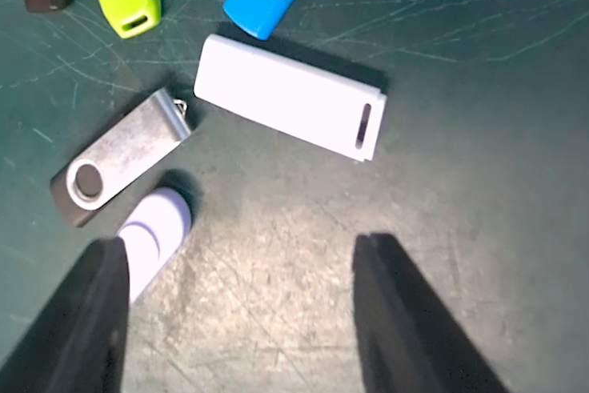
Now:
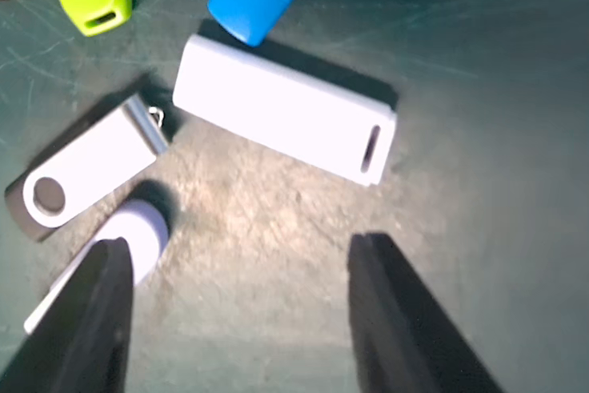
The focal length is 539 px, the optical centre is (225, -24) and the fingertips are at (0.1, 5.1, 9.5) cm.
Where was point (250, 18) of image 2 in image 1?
[259, 17]
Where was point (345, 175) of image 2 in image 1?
[342, 152]
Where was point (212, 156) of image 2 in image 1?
[230, 146]
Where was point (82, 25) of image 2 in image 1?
[119, 28]
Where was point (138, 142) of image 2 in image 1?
[165, 129]
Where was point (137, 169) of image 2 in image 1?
[164, 154]
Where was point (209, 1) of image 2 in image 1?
[224, 4]
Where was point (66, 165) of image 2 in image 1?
[103, 152]
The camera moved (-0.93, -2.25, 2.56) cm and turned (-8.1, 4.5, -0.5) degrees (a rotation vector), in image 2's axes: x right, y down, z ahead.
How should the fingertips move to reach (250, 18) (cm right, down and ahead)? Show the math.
Match in image 1: (259, 17)
Lens distortion: small
With the camera's turn undone = (259, 17) rotated by (8.1, -4.5, 0.5) degrees = (217, -59)
Shift in y = -59 - 18 = -77 px
Pixels from centre = -59 - (-24) = -35 px
Depth = (focal length × move down - pixels from centre × move ahead) / shift = (539 × (-2.25) - (-35) × 2.56) / (-77) = (-1212.75 - (-89.6)) / (-77) = -1123.15 / (-77) = 14.6 cm
Right of the camera = (x - centre x) × depth / focal length = (250 - 225) × 14.6 / 539 = 0.7 cm
Down from the camera = (y - centre y) × depth / focal length = (18 - (-24)) × 14.6 / 539 = 1.1 cm
Offset = (right, down, depth) - fingertips = (0.7, 1.1, 14.6) - (0.1, 5.1, 9.5) = (0.6, -4.0, 5.1) cm
Between the fingers? no
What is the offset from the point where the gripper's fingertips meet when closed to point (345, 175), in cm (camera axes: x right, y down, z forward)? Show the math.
Match in image 1: (342, 152)
Lens distortion: small
With the camera's turn undone = (342, 152) rotated by (8.1, -4.5, 0.5) degrees = (294, 70)
Shift in y = 70 - 175 = -105 px
Pixels from centre = 70 - (-24) = 94 px
Depth = (focal length × move down - pixels from centre × move ahead) / shift = (539 × (-2.25) - 94 × 2.56) / (-105) = (-1212.75 - 240.64) / (-105) = -1453.39 / (-105) = 13.8 cm
Right of the camera ≈ 3.1 cm
Down from the camera ≈ 4.8 cm
Offset = (right, down, depth) - fingertips = (3.1, 4.8, 13.8) - (0.1, 5.1, 9.5) = (3.0, -0.3, 4.3) cm
Between the fingers? no
